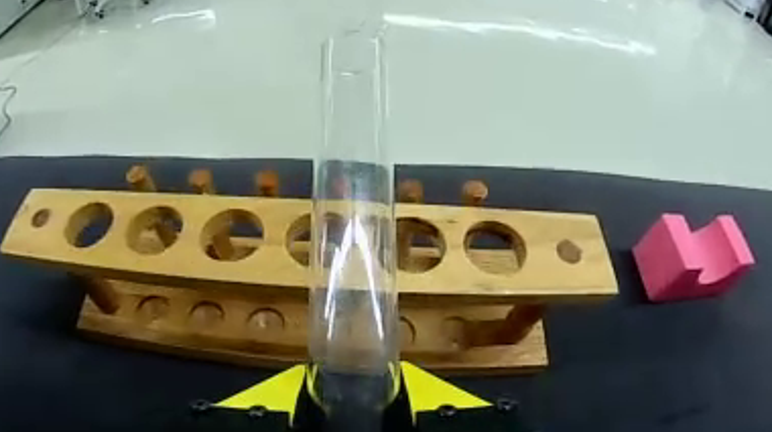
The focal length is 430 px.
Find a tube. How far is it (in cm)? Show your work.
Pixel: (340, 394)
Opposite edges: (309, 369), (397, 368)
Size in pixels = √((397 - 309)² + (369 - 368)²) = 88 px
Actual size ≈ 2.0 cm
Depth = focal length · actual size / size in pixels = 430 · 2.0 / 88 = 9.8 cm
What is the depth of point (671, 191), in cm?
28.3
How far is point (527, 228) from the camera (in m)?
0.145
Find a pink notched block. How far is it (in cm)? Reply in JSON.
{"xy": [683, 262], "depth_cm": 19.4}
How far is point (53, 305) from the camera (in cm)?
19.7
